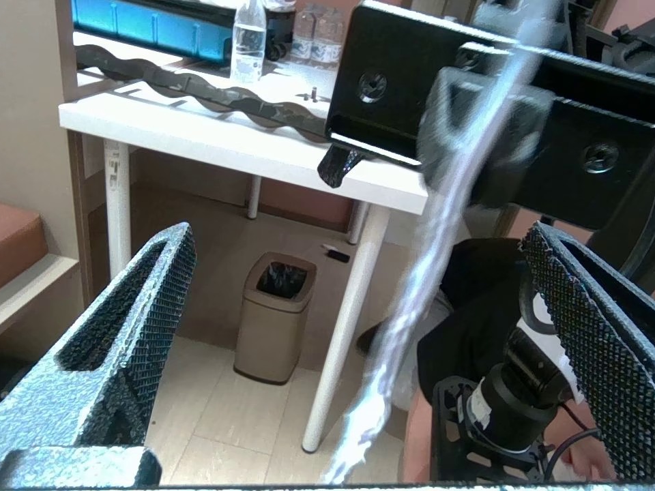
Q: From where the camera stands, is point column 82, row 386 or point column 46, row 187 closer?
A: Out of point column 82, row 386 and point column 46, row 187, closest to the camera is point column 82, row 386.
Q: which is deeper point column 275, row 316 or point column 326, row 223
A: Ranking point column 275, row 316 and point column 326, row 223 by depth, the farther comes out as point column 326, row 223.
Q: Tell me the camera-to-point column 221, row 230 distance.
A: The camera sees point column 221, row 230 at a depth of 1866 millimeters.
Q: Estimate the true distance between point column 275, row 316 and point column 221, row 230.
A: The distance of point column 275, row 316 from point column 221, row 230 is about 848 millimeters.
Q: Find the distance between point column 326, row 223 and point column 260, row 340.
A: From point column 326, row 223 to point column 260, row 340 it is 993 millimeters.
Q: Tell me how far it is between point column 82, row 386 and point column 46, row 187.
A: The distance from point column 82, row 386 to point column 46, row 187 is 835 millimeters.
